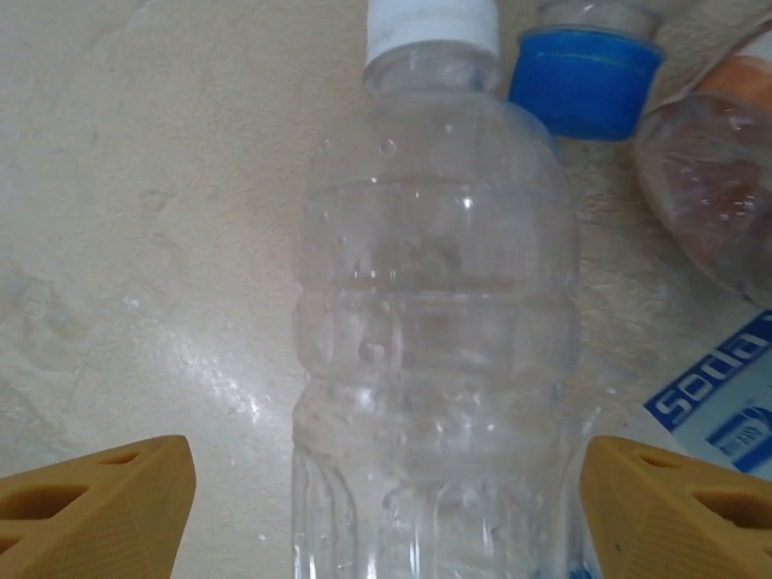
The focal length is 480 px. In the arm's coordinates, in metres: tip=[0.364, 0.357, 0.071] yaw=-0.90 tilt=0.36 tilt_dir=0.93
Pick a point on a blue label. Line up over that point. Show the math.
Blue label: pixel (712, 404)
Going straight down, the gripper lands at: (392, 429)
Error right in the image ≈ 0.076 m
Error up in the image ≈ 0.004 m
Image right, in the arm's axes = (cos(yaw), sin(yaw)) = (cos(-0.90), sin(-0.90)) = (0.622, -0.783)
Image up, in the arm's axes = (-sin(yaw), cos(yaw)) = (0.783, 0.622)
Move = error right · image right + error up · image up = 0.076 · (0.622, -0.783) + 0.004 · (0.783, 0.622) = (0.050, -0.057) m
Target = tip + move = (0.364, 0.357) + (0.050, -0.057) = (0.414, 0.300) m
Distance to move = √(0.050² + (-0.057)²) = 0.076 m
Lined up to begin with (within 0.02 m)? 0.076 ≥ 0.02, so no
